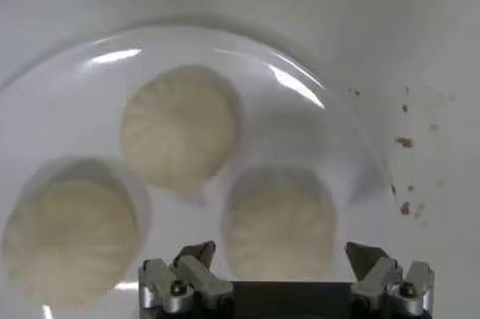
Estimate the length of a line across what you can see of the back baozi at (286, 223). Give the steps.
True span ≈ 8.7 cm
Endpoints: (224, 223), (336, 223)
Span in the image = 336 - 224 = 112 px
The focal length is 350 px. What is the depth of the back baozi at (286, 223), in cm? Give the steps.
Depth = focal length × true span / span in the image = 350 × 8.7 / 112 = 27.2 cm
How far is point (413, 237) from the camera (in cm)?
28.5
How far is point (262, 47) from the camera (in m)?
0.248
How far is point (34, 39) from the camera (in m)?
0.247
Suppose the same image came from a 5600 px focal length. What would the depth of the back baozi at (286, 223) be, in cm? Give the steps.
Depth = focal length × true span / span in the image = 5600 × 8.7 / 112 = 435.0 cm
